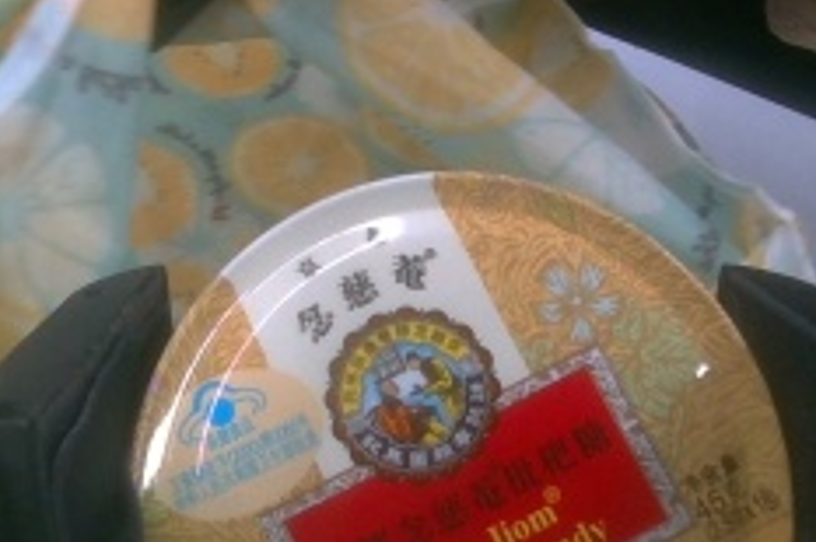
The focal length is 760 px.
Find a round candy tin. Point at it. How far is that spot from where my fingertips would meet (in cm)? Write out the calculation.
Where the fingertips would meet: at (433, 316), depth ≈ 11.4 cm
Round candy tin: at (464, 477), depth ≈ 6.7 cm
Ahead = object depth − fingertip depth = 6.7 − 11.4 = -4.7 cm
Right of the fingertips ≈ -0.1 cm
Down from the fingertips ≈ 1.1 cm
Straight-line distance = √(ahead² + right² + down²) = √((-4.7)² + (-0.1)² + 1.1²) = 4.8 cm
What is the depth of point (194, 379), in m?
0.069
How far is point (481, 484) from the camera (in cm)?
6.7
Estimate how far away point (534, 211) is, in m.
0.072
